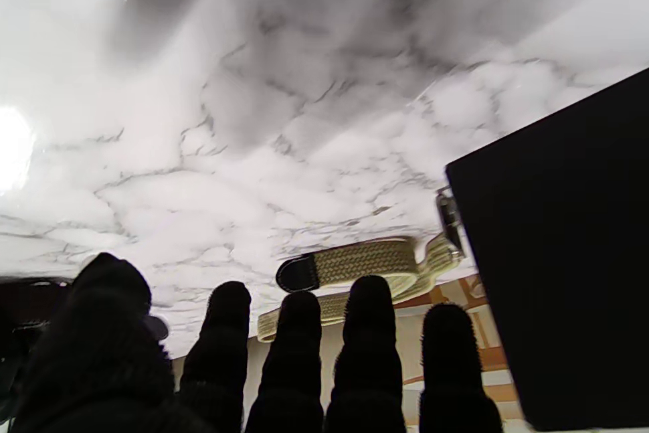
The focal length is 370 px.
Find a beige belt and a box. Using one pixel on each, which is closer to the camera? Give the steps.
Beige belt: at (360, 262), depth ≈ 31.7 cm
Box: at (593, 242), depth ≈ 16.3 cm
Depths: 16.3 < 31.7
Answer: box
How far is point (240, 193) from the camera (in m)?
0.22
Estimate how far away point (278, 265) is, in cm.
35.5
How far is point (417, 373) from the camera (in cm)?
57.6
